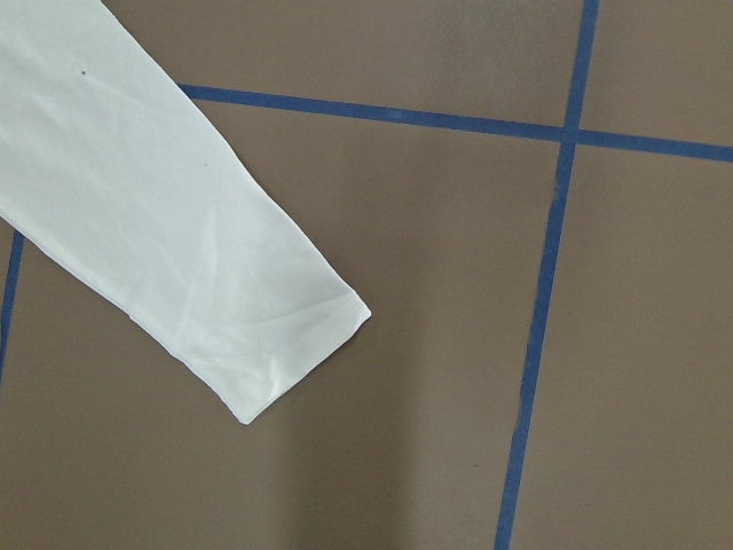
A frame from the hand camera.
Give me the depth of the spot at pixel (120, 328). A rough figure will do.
41 cm

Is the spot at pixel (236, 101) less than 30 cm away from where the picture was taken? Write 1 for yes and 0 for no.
0

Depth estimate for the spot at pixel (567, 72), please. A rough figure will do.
36 cm

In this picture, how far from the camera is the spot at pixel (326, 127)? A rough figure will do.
39 cm

